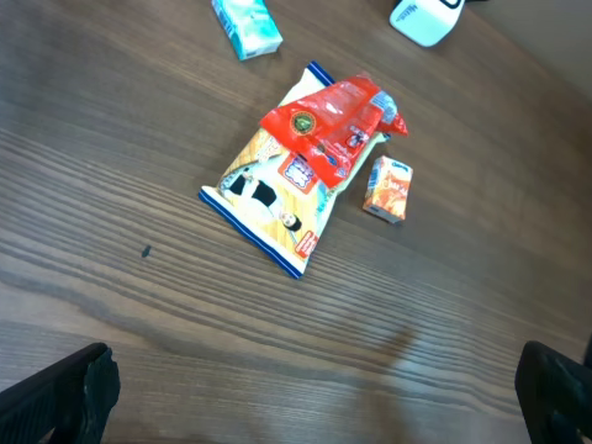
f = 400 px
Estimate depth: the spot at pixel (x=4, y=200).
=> Roughly 13.8 in.
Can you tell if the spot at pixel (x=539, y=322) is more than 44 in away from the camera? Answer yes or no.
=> no
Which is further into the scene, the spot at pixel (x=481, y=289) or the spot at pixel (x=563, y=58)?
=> Farther: the spot at pixel (x=563, y=58)
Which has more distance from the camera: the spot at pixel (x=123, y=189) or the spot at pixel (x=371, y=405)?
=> I'd go with the spot at pixel (x=371, y=405).
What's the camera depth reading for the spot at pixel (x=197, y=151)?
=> Maybe 16.8 in.
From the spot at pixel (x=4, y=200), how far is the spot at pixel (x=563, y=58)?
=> Around 35.5 in.
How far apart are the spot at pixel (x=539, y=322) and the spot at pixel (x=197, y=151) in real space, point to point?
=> That's roughly 23.0 in.
